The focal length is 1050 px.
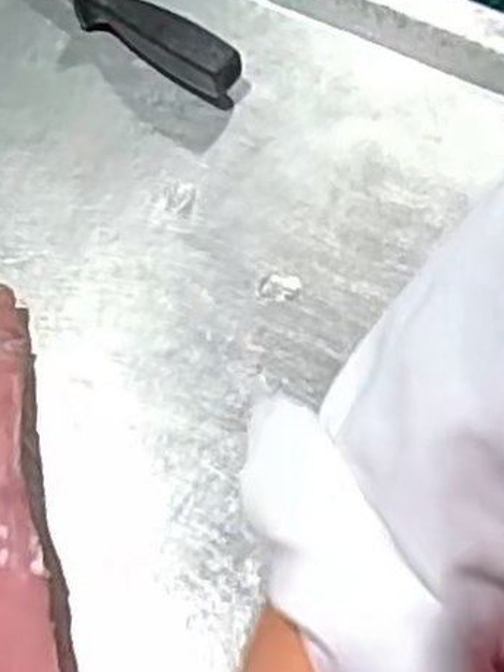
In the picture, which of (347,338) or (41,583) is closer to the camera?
(41,583)

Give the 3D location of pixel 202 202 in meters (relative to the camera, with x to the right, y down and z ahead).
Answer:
(-0.030, -0.082, 0.642)

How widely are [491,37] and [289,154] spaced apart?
0.152m

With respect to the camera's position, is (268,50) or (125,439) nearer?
(125,439)

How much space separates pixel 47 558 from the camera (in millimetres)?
509

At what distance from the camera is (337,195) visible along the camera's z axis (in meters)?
0.642

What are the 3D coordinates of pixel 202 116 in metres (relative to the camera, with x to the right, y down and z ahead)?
(-0.032, -0.142, 0.669)

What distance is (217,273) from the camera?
24.24 inches

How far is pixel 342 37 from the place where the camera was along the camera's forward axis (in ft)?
2.247

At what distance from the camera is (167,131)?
0.663 metres

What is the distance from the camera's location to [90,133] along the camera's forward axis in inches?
26.11

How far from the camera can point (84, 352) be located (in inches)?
23.20

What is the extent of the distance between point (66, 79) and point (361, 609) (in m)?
0.469

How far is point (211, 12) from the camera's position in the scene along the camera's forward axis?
708 millimetres

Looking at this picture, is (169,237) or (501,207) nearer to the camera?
(501,207)

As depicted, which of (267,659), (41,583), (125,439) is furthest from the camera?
(125,439)

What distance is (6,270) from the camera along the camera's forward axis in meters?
0.617

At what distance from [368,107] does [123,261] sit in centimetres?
18.9

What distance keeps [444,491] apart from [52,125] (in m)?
0.441

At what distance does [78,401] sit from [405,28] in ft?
1.056

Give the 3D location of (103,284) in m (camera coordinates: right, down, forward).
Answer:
(-0.087, -0.030, 0.613)

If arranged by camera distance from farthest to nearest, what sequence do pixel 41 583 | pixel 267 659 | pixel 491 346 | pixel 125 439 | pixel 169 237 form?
1. pixel 169 237
2. pixel 125 439
3. pixel 41 583
4. pixel 267 659
5. pixel 491 346

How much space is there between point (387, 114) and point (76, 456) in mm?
291
